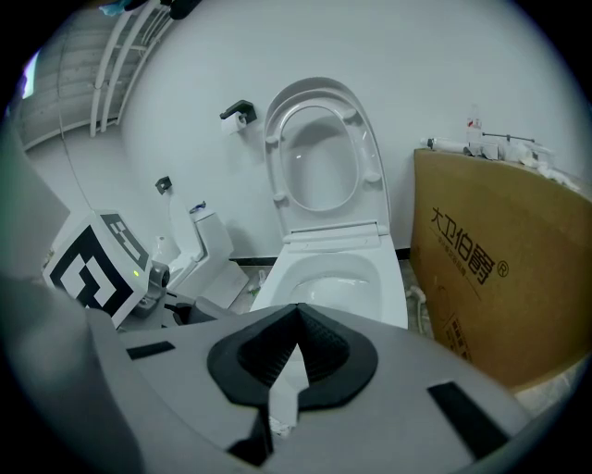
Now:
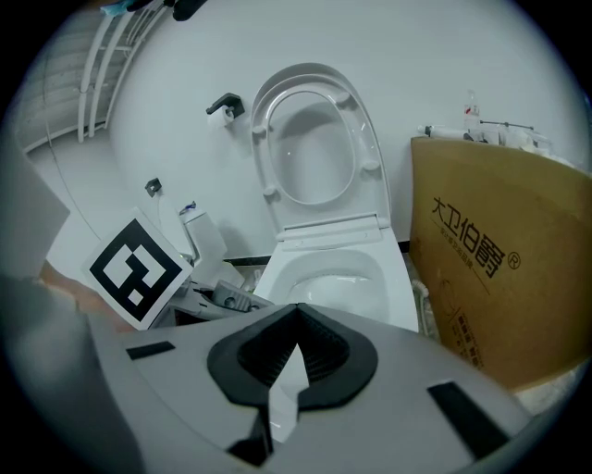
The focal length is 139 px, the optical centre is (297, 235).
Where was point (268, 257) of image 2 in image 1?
[274, 258]
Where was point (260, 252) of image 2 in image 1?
[265, 253]
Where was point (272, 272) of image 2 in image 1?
[277, 273]
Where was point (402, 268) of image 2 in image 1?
[398, 273]
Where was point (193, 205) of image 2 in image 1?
[203, 205]
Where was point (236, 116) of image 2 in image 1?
[248, 122]
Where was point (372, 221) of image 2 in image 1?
[372, 228]
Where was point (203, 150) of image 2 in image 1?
[216, 153]
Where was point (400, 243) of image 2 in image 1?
[399, 250]
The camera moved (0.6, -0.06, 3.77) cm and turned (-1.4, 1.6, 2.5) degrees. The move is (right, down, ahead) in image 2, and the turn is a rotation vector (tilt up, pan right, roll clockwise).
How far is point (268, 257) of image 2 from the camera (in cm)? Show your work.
Match in image 1: (274, 258)
Lens distortion: small
Corrected for the turn = (274, 258) rotated by (1.4, -1.6, -2.5) degrees = (271, 256)
Parallax in x = 271 - 268 = 3 px, too small to triangulate
Depth by eye: about 110.3 cm
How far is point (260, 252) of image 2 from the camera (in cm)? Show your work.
Match in image 1: (265, 253)
Lens distortion: small
Corrected for the turn = (265, 253) rotated by (1.4, -1.6, -2.5) degrees = (262, 251)
Parallax in x = 262 - 260 = 2 px, too small to triangulate
Depth by eye: about 109.5 cm
